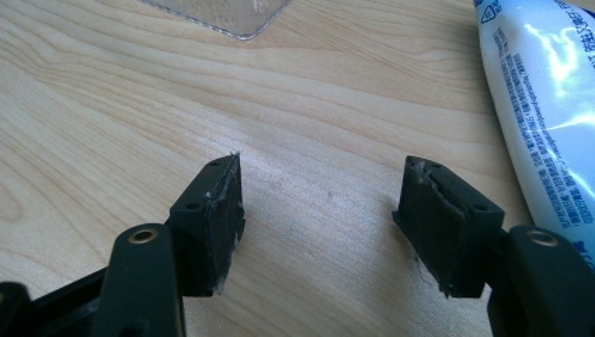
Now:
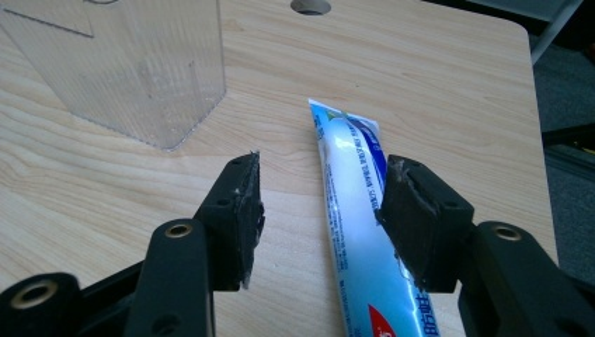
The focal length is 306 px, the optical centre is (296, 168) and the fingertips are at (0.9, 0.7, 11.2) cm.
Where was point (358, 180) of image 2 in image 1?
[585, 75]
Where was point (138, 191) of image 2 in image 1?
[204, 90]
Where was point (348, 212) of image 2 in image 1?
[569, 130]
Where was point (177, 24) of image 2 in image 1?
out of view
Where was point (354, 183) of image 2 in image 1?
[575, 80]
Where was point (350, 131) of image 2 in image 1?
[557, 5]
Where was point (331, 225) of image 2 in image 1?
[532, 149]
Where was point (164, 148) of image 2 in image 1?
[238, 35]
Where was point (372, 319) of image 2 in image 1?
out of view
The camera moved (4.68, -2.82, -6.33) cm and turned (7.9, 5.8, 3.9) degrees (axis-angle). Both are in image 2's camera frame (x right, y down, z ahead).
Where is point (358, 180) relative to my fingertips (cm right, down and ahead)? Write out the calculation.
In image 1: (585, 75)
Lens distortion: small
Without the rotation = (585, 75) rotated by (-7.9, -5.8, -3.9) degrees = (519, 109)
Shift in x = 519 - 358 = 161 px
Pixels from centre = 519 - 296 = 223 px
Depth = (focal length * move right - pixels from centre * move ahead) / shift = (306 * 4.68 - 223 * (-6.33)) / 161 = (1432.08 - (-1411.59)) / 161 = 2843.67 / 161 = 17.7 cm
Right of the camera = (x - centre x) * depth / focal length = (358 - 296) * 17.7 / 306 = 3.6 cm
Down from the camera = (y - centre y) * depth / focal length = (180 - 168) * 17.7 / 306 = 0.7 cm
From the fingertips = (right, down, depth) - fingertips = (3.6, 0.7, 17.7) - (0.9, 0.7, 11.2) = (2.7, 0.0, 6.5) cm
Would closing now pinch that exact spot? no
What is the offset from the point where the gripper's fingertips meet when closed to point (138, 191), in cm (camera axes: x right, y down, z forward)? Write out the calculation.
In image 1: (204, 90)
Lens distortion: small
Without the rotation = (204, 90) rotated by (-7.9, -5.8, -3.9) degrees = (168, 139)
Shift in y = 139 - 191 = -52 px
Pixels from centre = 139 - 168 = -29 px
Depth = (focal length * move down - pixels from centre * move ahead) / shift = (306 * (-2.82) - (-29) * (-6.33)) / (-52) = (-862.92 - 183.57) / (-52) = -1046.49 / (-52) = 20.1 cm
Right of the camera = (x - centre x) * depth / focal length = (138 - 296) * 20.1 / 306 = -10.4 cm
Down from the camera = (y - centre y) * depth / focal length = (191 - 168) * 20.1 / 306 = 1.5 cm
From the fingertips = (right, down, depth) - fingertips = (-10.4, 1.5, 20.1) - (0.9, 0.7, 11.2) = (-11.3, 0.8, 8.9) cm
Would closing now pinch that exact spot? no
